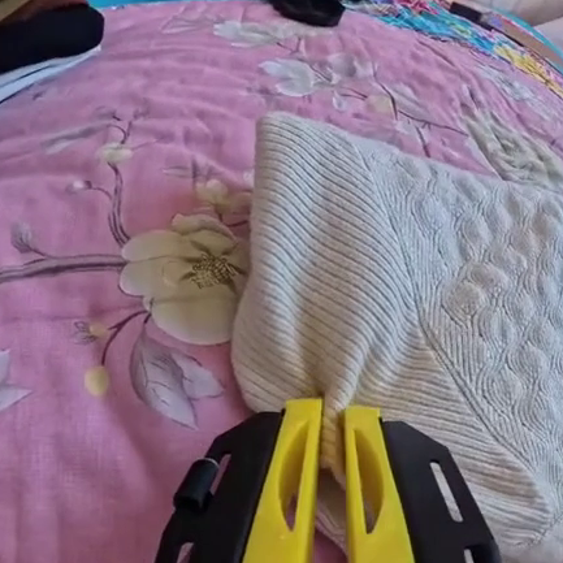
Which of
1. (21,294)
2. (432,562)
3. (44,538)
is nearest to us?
(432,562)

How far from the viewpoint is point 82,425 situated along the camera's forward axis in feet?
0.53

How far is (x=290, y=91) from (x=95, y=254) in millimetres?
268

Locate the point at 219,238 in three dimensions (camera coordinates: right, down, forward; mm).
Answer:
(-38, -27, 227)

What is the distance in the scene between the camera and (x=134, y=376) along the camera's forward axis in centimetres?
17.6

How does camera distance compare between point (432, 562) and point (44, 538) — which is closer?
point (432, 562)

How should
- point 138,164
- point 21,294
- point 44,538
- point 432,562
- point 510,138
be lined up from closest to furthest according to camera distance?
1. point 432,562
2. point 44,538
3. point 21,294
4. point 138,164
5. point 510,138

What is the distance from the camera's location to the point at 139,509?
0.459 ft

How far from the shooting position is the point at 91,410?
16.6 cm

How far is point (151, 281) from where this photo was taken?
20.5cm

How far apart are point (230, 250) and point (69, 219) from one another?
0.359ft

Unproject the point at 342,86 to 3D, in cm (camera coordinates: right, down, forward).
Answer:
(6.1, -23.1, 40.8)

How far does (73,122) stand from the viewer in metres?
0.29

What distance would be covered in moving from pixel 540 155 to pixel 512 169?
101 millimetres

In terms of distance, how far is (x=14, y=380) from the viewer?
6.59 inches

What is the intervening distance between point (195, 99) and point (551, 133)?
1.751 ft

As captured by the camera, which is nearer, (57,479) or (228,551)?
(228,551)

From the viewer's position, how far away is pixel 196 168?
0.864ft

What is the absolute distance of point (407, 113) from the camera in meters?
0.40

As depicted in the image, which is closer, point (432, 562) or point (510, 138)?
point (432, 562)

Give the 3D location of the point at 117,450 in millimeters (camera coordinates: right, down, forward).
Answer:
(-82, 74, 155)

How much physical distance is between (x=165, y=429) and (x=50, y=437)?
6.2cm
